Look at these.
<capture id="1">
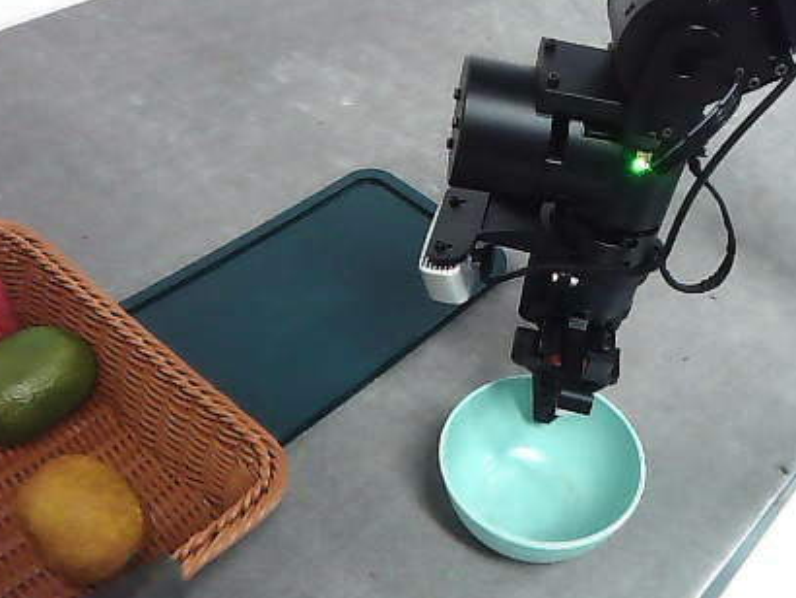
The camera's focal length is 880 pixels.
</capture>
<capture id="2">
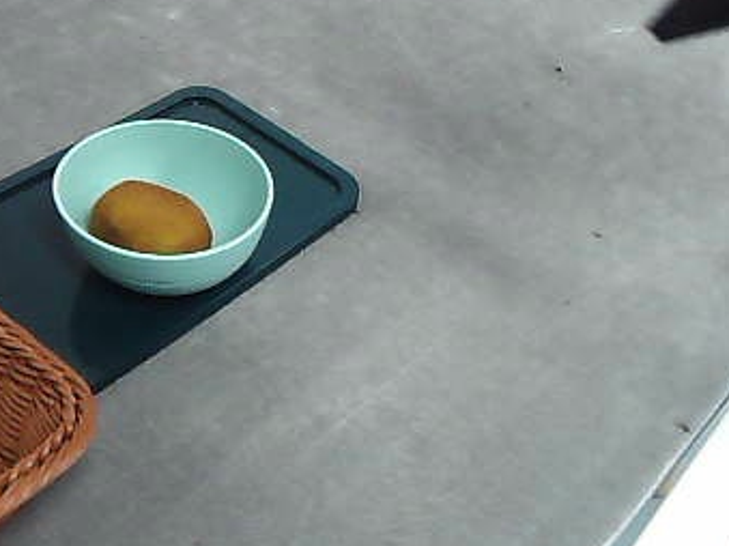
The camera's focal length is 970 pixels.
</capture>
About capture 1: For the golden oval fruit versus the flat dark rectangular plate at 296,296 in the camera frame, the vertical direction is down.
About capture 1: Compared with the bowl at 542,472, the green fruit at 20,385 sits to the left in the photo.
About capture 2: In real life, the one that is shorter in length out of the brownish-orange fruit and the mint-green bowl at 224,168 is the brownish-orange fruit.
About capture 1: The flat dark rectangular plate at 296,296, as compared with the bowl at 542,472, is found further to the left in the image.
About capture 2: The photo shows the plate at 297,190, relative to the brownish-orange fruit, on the right.
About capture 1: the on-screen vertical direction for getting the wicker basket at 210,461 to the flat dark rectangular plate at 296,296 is up
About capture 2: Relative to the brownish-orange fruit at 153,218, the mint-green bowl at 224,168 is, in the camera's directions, 3.1 cm to the right, 3.6 cm up and 5.2 cm forward.
